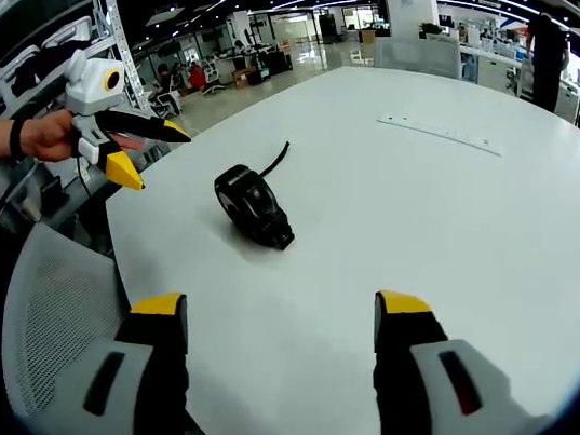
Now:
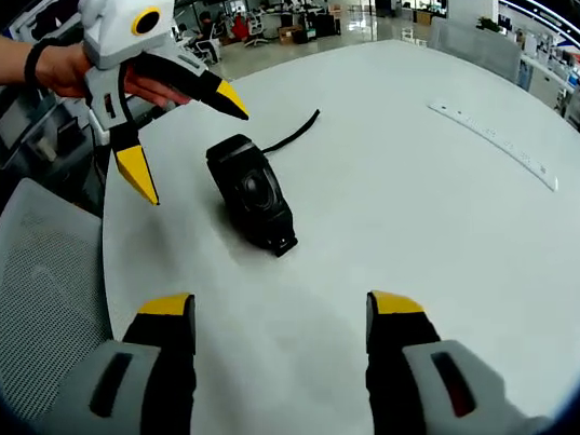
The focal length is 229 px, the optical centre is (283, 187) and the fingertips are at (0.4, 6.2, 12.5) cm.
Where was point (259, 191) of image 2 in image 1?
[263, 200]
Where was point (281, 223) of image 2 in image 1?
[279, 224]
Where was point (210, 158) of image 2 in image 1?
[219, 184]
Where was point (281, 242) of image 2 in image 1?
[283, 237]
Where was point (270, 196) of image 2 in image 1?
[270, 204]
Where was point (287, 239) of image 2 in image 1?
[287, 234]
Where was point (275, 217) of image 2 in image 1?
[274, 220]
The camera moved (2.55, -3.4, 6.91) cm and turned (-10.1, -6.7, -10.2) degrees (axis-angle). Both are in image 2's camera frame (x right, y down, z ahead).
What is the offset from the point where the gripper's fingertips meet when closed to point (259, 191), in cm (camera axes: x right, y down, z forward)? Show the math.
In image 1: (263, 200)
Lens distortion: small
With the camera's turn undone = (263, 200) rotated by (10.1, 6.7, 10.2) degrees = (291, 158)
Parallax in y = 158 - 191 = -33 px
Pixels from centre = 158 - 187 = -29 px
Depth = (focal length * move down - pixels from centre * move ahead) / parallax = (229 * (-3.4) - (-29) * 6.91) / (-33) = (-778.6 - (-200.39)) / (-33) = -578.21 / (-33) = 17.5 cm
Right of the camera = (x - centre x) * depth / focal length = (259 - 283) * 17.5 / 229 = -1.8 cm
Down from the camera = (y - centre y) * depth / focal length = (191 - 187) * 17.5 / 229 = 0.3 cm
Offset = (right, down, depth) - fingertips = (-1.8, 0.3, 17.5) - (0.4, 6.2, 12.5) = (-2.2, -5.9, 5.0) cm
If I closed now, would that point be between the fingertips? no
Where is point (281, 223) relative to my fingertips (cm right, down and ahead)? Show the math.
In image 1: (279, 224)
Lens distortion: small
With the camera's turn undone = (279, 224) rotated by (10.1, 6.7, 10.2) degrees = (303, 185)
Parallax in y = 185 - 223 = -38 px
Pixels from centre = 185 - 187 = -2 px
Depth = (focal length * move down - pixels from centre * move ahead) / parallax = (229 * (-3.4) - (-2) * 6.91) / (-38) = (-778.6 - (-13.82)) / (-38) = -764.78 / (-38) = 20.1 cm
Right of the camera = (x - centre x) * depth / focal length = (281 - 283) * 20.1 / 229 = -0.2 cm
Down from the camera = (y - centre y) * depth / focal length = (223 - 187) * 20.1 / 229 = 3.2 cm
Offset = (right, down, depth) - fingertips = (-0.2, 3.2, 20.1) - (0.4, 6.2, 12.5) = (-0.6, -3.0, 7.6) cm
If I closed now, would that point be between the fingertips? no
